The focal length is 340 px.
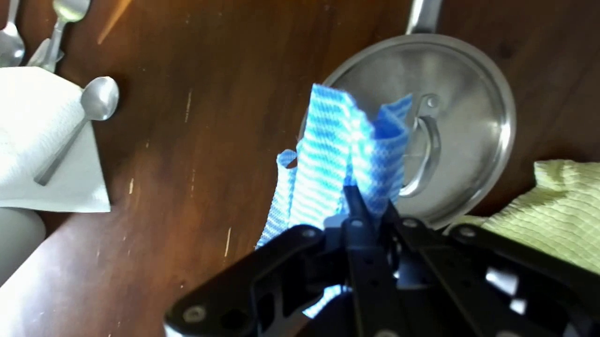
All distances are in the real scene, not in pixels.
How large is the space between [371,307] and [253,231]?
36.7 centimetres

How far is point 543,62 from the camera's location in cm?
37.1

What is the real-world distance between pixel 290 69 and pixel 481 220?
29.7 cm

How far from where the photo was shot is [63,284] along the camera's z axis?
0.447m

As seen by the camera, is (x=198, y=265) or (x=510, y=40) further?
(x=198, y=265)

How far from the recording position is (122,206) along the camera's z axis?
40.7 centimetres

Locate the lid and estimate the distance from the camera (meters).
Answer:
[473,126], 0.300 meters

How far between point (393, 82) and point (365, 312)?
0.240 metres

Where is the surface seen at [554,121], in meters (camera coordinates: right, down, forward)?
(0.293, -0.056, 0.400)

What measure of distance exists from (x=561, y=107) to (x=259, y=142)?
1.133 feet

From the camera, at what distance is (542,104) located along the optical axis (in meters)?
0.390

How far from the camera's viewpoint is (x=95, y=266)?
1.440 ft

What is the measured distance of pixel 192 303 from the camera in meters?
0.088

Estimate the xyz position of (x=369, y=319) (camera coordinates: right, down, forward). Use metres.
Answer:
(0.014, 0.032, 0.074)

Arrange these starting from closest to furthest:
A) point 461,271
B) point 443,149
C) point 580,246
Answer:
point 461,271 < point 443,149 < point 580,246

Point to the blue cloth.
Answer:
[323,155]

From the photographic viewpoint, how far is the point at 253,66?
1.155ft

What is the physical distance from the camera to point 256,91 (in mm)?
362

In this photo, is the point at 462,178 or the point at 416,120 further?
the point at 462,178
